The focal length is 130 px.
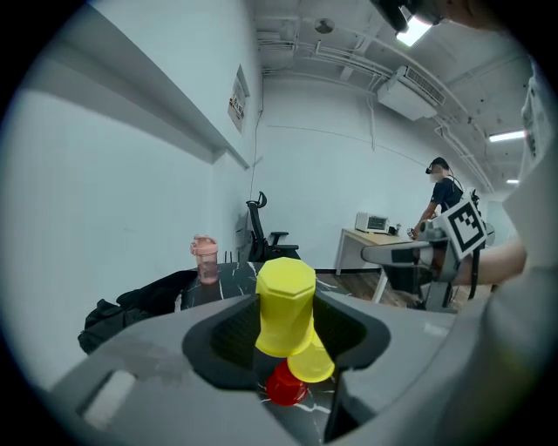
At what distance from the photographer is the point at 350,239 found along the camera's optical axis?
1.842 metres

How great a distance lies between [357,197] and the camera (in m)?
1.743

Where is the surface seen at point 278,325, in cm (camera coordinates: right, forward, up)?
(-0.3, 10.2, -8.9)

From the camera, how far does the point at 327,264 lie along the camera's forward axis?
1.922 metres

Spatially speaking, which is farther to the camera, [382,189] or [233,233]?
[382,189]

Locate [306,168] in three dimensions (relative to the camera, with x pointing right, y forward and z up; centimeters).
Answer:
(32.2, 165.9, 77.9)

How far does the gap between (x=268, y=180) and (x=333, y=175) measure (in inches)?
34.94

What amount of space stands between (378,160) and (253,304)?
243.0cm

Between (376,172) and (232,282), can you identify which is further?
(376,172)

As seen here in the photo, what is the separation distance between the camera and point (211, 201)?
39.59 inches

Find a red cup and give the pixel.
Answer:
[284, 388]

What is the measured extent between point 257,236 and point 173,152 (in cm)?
94.8

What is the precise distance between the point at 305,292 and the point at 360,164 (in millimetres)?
2152

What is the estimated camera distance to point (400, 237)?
1480mm

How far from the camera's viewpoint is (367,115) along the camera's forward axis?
1504 millimetres

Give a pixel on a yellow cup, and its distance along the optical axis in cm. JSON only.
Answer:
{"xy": [286, 305], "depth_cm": 9.8}

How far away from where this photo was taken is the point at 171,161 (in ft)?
1.719

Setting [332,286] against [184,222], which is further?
[184,222]

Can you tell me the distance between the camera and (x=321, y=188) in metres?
1.709
